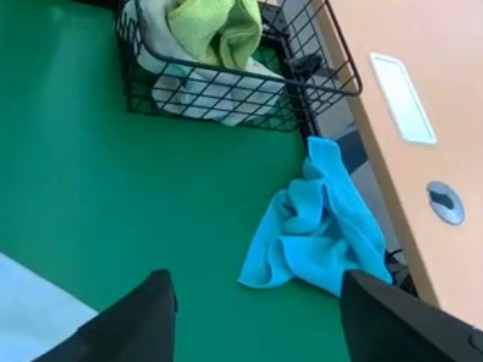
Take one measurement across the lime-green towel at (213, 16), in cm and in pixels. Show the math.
Physical size ≈ 9.7 cm
Edges: (167, 16), (260, 16)
Size in pixels = 260 - 167 = 93 px
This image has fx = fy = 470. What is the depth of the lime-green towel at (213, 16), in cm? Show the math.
Depth = focal length × physical size / size in pixels = 470 × 9.7 / 93 = 49.0 cm
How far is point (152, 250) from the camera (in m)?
0.484
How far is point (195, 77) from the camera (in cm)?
50.2
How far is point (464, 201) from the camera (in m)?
0.740
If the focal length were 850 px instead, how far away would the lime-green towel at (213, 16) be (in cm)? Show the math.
Depth = focal length × physical size / size in pixels = 850 × 9.7 / 93 = 88.7 cm
